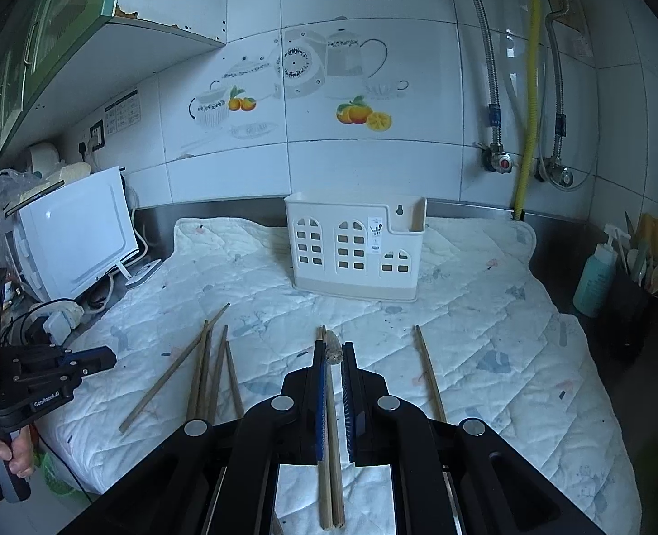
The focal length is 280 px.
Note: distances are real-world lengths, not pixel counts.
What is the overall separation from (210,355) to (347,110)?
0.452 metres

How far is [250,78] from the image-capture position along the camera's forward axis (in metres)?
0.445

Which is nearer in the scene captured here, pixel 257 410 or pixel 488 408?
pixel 257 410

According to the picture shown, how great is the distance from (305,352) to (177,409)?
0.160 metres

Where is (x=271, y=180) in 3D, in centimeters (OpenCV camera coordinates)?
(-11.7, -17.7, 54.2)

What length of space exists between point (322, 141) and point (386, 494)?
1.726ft

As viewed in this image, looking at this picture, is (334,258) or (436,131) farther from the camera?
(436,131)

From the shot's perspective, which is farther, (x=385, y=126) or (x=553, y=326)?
(x=385, y=126)

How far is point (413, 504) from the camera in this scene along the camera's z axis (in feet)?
0.127

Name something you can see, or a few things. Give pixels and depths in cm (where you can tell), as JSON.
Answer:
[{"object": "quilted white mat", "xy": [489, 325], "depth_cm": 32.4}, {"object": "teal bottle", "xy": [595, 275]}, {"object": "white house-shaped utensil holder", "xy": [356, 253], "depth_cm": 37.5}, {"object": "white appliance", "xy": [77, 239]}, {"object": "chopstick", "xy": [331, 447]}]

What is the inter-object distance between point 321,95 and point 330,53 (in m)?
0.088

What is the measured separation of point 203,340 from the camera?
326 millimetres

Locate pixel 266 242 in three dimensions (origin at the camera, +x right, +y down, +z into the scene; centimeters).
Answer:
(-12.8, -5.1, 55.8)

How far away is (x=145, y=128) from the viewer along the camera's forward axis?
532 mm

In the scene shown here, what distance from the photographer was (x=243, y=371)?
284 millimetres

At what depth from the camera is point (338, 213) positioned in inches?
14.02

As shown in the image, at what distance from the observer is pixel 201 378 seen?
0.271 metres

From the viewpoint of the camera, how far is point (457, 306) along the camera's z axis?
0.369 m
